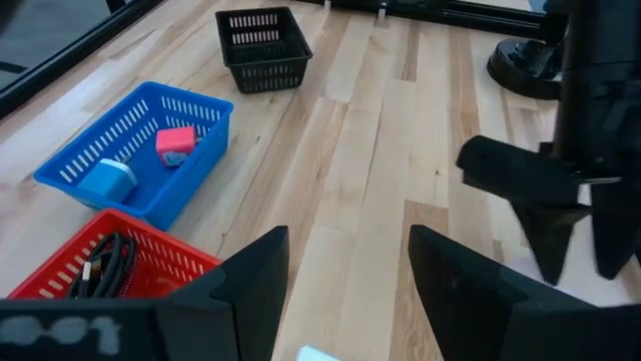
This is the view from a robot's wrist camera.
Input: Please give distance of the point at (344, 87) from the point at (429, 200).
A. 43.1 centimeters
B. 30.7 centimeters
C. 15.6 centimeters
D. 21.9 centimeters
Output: D
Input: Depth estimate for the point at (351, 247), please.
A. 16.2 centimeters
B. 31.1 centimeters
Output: B
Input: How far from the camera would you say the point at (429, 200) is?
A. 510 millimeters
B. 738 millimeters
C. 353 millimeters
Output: C
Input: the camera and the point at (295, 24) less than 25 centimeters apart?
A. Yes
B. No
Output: B
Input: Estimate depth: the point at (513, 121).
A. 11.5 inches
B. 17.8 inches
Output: B
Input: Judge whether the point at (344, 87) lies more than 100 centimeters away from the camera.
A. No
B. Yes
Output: A
